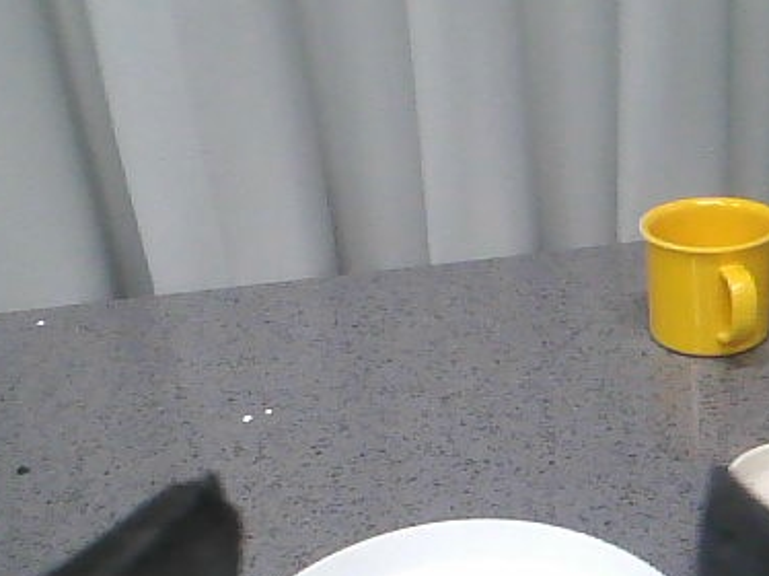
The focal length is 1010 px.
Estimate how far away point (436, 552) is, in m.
0.422
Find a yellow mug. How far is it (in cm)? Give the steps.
Location: (710, 245)
Opposite edges: (712, 198), (712, 354)
Apparent size = 354 - 198 = 156 px
True size ≈ 9.4 cm
Distance from the camera = focal length · true size / apparent size = 1010 · 9.4 / 156 = 60.9 cm
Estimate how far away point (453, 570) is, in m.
0.418
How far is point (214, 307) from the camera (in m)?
0.701
